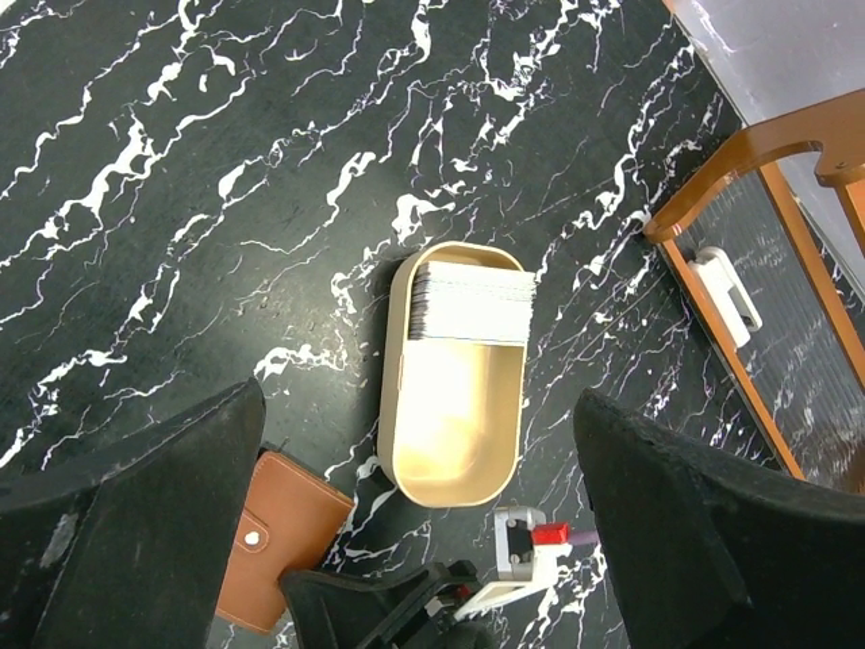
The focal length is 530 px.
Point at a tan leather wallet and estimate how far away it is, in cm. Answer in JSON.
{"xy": [292, 519], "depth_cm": 36.1}
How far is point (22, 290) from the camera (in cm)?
30.7
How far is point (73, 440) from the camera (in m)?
0.320
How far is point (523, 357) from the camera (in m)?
0.399
